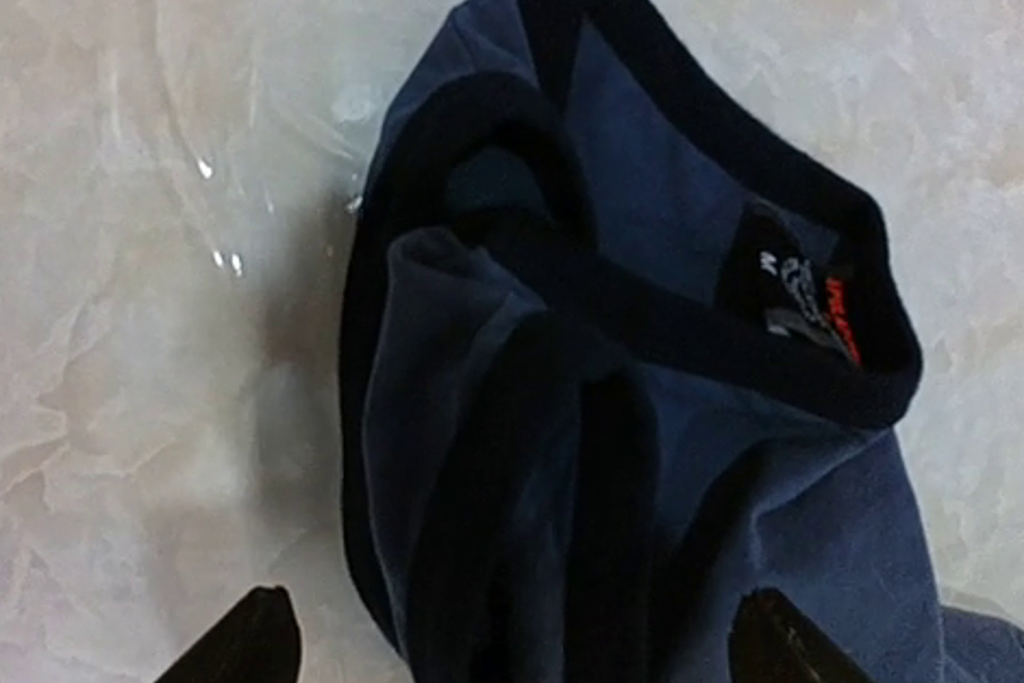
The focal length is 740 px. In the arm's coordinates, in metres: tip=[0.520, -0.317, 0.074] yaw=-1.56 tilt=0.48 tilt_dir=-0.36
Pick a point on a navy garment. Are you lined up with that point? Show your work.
Navy garment: pixel (703, 381)
Going straight down, the gripper lands at: (490, 575)
Error right in the image ≈ 0.052 m
Error up in the image ≈ 0.024 m
Image right, in the arm's axes = (cos(yaw), sin(yaw)) = (cos(-1.56), sin(-1.56)) = (0.011, -1.000)
Image up, in the arm's axes = (-sin(yaw), cos(yaw)) = (1.000, 0.011)
Move = error right × image right + error up × image up = 0.052 × (0.011, -1.000) + 0.024 × (1.000, 0.011) = (0.025, -0.052) m
Goal = tip + move = (0.520, -0.317) + (0.025, -0.052) = (0.545, -0.369) m
Length of the move = √(0.025² + (-0.052)²) = 0.058 m
Lined up (within 0.02 m)? 0.058 ≥ 0.02, so no
